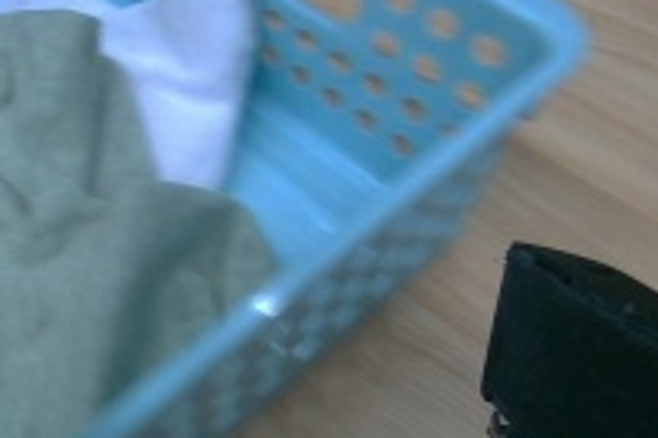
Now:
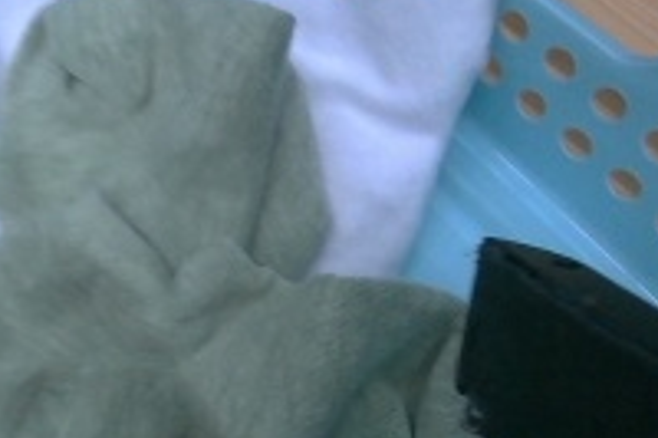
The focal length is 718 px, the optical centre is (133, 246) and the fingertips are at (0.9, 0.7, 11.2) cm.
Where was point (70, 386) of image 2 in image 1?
out of view
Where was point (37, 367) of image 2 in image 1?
out of view
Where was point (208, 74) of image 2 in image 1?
[41, 64]
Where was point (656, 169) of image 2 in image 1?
[375, 104]
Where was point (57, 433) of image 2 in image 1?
out of view
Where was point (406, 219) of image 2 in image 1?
[213, 164]
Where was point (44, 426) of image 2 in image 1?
out of view
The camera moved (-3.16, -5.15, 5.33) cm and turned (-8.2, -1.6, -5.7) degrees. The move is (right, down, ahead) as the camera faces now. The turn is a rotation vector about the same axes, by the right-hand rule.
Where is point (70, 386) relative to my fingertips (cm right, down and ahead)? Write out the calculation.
Same point in image 1: out of view, so can't triangulate
Estimated depth ≈ 16.0 cm
Right of the camera = (x - centre x) × depth / focal length = (70 - 133) × 16.0 / 718 = -1.4 cm
Down from the camera = (y - centre y) × depth / focal length = (386 - 246) × 16.0 / 718 = 3.1 cm
From the fingertips = (right, down, depth) - fingertips = (-1.4, 3.1, 16.0) - (0.9, 0.7, 11.2) = (-2.3, 2.4, 4.8) cm
Would the fingertips close on that exact spot? no
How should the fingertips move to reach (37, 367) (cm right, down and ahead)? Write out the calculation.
Same point in image 1: out of view, so can't triangulate
Estimated depth ≈ 15.9 cm
Right of the camera = (x - centre x) × depth / focal length = (37 - 133) × 15.9 / 718 = -2.1 cm
Down from the camera = (y - centre y) × depth / focal length = (367 - 246) × 15.9 / 718 = 2.7 cm
From the fingertips = (right, down, depth) - fingertips = (-2.1, 2.7, 15.9) - (0.9, 0.7, 11.2) = (-3.0, 2.0, 4.7) cm
Would the fingertips close on that exact spot? no
